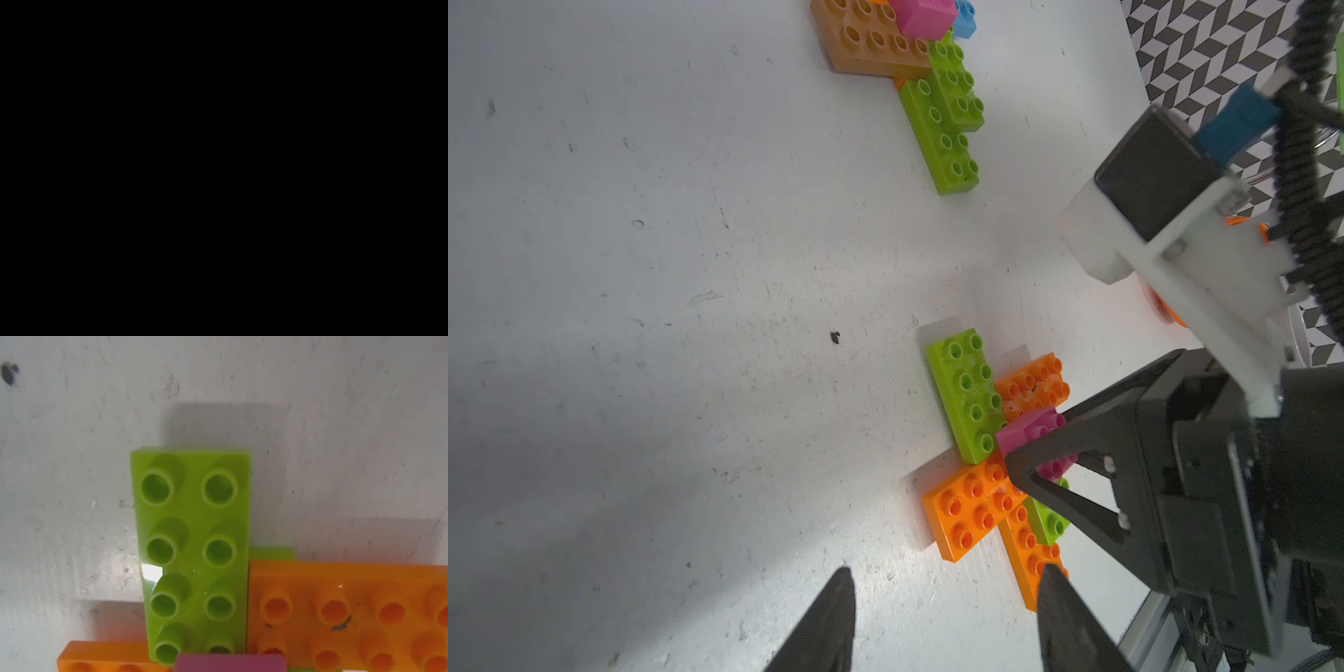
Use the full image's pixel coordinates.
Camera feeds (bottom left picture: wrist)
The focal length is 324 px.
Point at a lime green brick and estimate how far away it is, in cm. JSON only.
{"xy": [194, 552], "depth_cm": 9.5}
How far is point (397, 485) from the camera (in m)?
0.104
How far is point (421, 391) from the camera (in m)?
0.095
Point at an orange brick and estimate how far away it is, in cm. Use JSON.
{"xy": [358, 617], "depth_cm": 9.9}
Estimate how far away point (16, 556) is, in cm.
11.8
